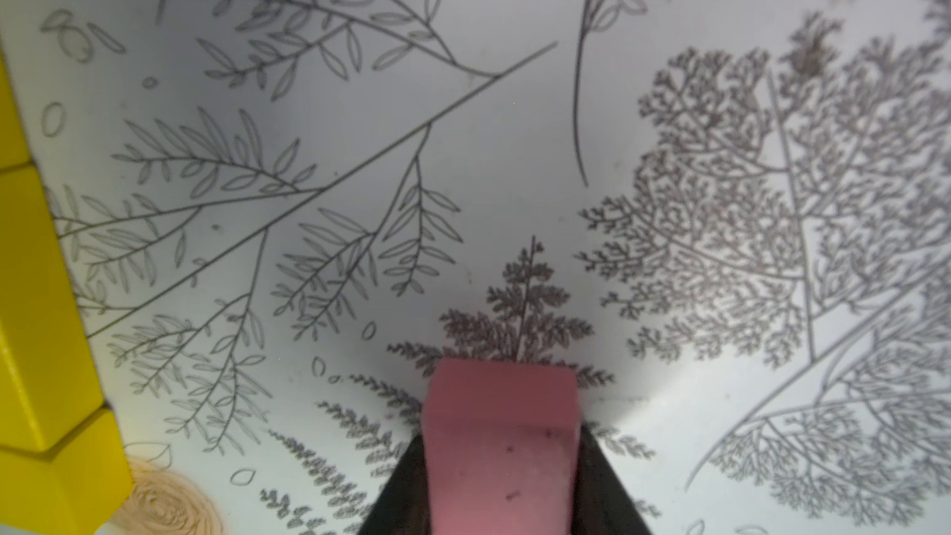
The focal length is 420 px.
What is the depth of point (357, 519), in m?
0.116
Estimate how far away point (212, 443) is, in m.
0.112
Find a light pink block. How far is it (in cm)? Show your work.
Pixel: (502, 411)
Endpoints: (427, 473), (574, 473)
Apparent size = 574 - 427 = 147 px
True size ≈ 2.8 cm
Depth = focal length · true size / apparent size = 420 · 2.8 / 147 = 8.0 cm
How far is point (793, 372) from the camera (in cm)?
8.3
